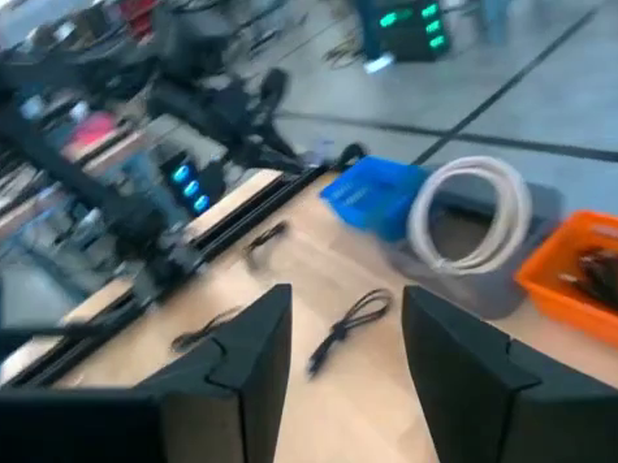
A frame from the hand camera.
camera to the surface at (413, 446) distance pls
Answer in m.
0.38 metres
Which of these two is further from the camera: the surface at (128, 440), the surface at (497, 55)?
the surface at (497, 55)
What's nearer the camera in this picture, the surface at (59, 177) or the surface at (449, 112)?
the surface at (59, 177)
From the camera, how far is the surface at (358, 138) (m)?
2.87 metres
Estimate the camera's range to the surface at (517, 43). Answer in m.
2.93 metres
